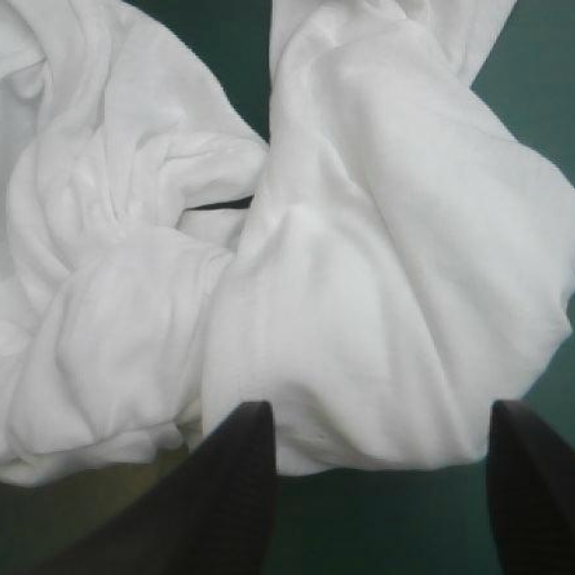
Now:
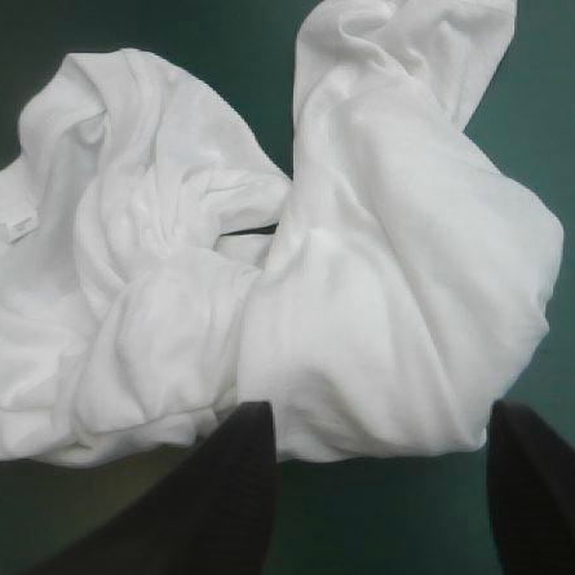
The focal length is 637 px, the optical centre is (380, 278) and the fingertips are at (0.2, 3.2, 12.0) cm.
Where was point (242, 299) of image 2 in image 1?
[209, 293]
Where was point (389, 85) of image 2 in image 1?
[385, 32]
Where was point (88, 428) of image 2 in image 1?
[26, 448]
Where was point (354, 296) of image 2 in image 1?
[342, 290]
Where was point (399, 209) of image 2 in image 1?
[396, 185]
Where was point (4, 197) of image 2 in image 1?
out of view
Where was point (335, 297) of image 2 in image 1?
[319, 291]
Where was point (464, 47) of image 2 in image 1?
out of view
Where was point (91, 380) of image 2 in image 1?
[28, 391]
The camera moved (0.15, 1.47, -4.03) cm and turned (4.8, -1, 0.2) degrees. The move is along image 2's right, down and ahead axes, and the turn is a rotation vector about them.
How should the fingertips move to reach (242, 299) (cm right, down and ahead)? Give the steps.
Same point in image 1: (209, 293)
Lens distortion: small
Without the rotation = (209, 293) rotated by (-4.8, 1, -0.2) degrees = (220, 347)
Shift in y = 347 − 299 = 48 px
Pixels from centre = 347 − 278 = 69 px
Depth = (focal length × move down − pixels from centre × move ahead) / shift = (637 × 1.47 − 69 × (-4.03)) / 48 = (936.39 − (-278.07)) / 48 = 1214.46 / 48 = 25.3 cm
Right of the camera = (x − centre x) × depth / focal length = (242 − 380) × 25.3 / 637 = -5.5 cm
Down from the camera = (y − centre y) × depth / focal length = (299 − 278) × 25.3 / 637 = 0.8 cm
Offset = (right, down, depth) − fingertips = (-5.5, 0.8, 25.3) − (0.2, 3.2, 12.0) = (-5.7, -2.4, 13.3) cm
Between the fingers? no
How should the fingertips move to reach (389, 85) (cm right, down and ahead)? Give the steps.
Same point in image 1: (385, 32)
Lens distortion: small
Without the rotation = (385, 32) rotated by (-4.8, 1, -0.2) degrees = (395, 91)
Shift in x = 395 − 389 = 6 px, too small to triangulate
Estimated depth ≈ 28.9 cm
Right of the camera = (x − centre x) × depth / focal length = (389 − 380) × 28.9 / 637 = 0.4 cm
Down from the camera = (y − centre y) × depth / focal length = (85 − 278) × 28.9 / 637 = -8.8 cm
Offset = (right, down, depth) − fingertips = (0.4, -8.8, 28.9) − (0.2, 3.2, 12.0) = (0.2, -12.0, 16.9) cm
Between the fingers? no
